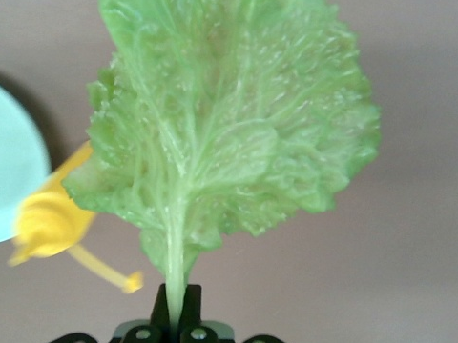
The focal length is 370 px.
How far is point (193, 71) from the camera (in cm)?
12.9
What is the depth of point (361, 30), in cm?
33.1
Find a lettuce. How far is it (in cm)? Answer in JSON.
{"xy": [235, 118], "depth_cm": 13.2}
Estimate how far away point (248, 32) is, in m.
0.13
